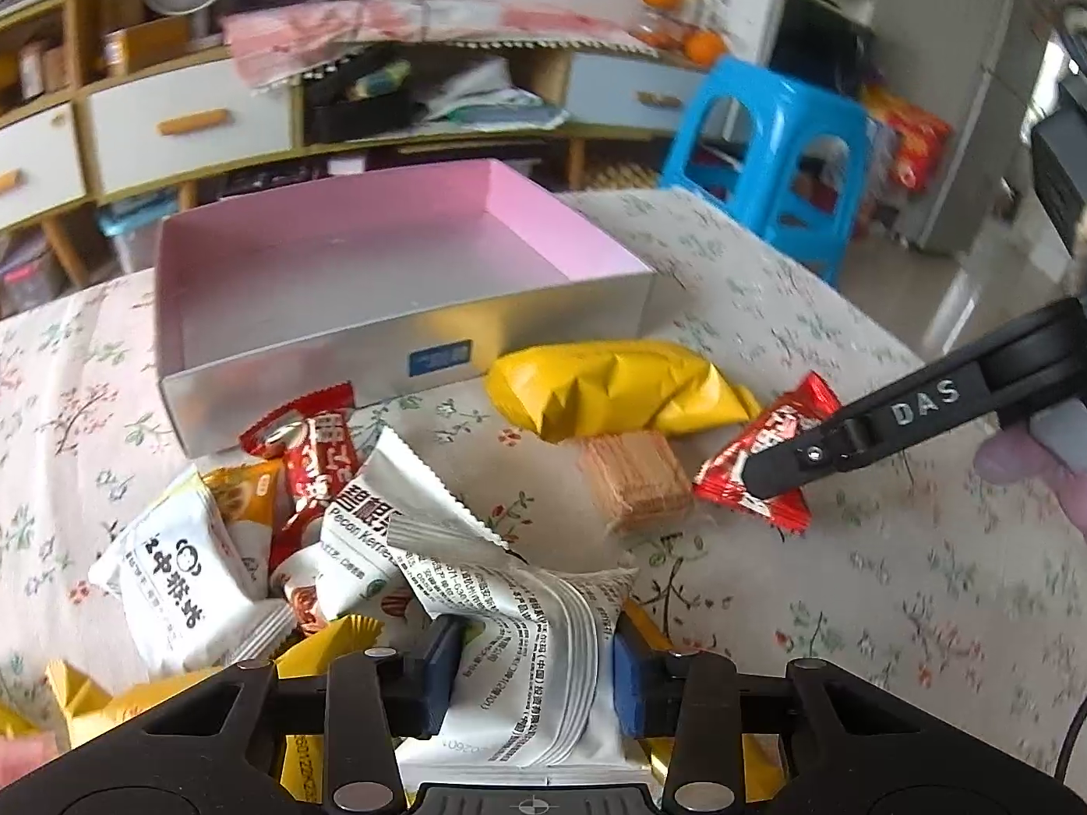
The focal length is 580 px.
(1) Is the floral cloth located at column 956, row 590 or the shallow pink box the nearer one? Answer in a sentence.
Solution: Of the shallow pink box and the floral cloth located at column 956, row 590, the one nearer the lens is the floral cloth.
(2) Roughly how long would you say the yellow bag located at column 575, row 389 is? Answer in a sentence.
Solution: Along its longest axis, the yellow bag located at column 575, row 389 measures 10.9 cm.
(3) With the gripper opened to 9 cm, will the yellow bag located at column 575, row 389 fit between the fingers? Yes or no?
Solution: Yes
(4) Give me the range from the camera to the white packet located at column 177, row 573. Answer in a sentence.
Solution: The white packet located at column 177, row 573 appears at a camera distance of 16.7 cm.
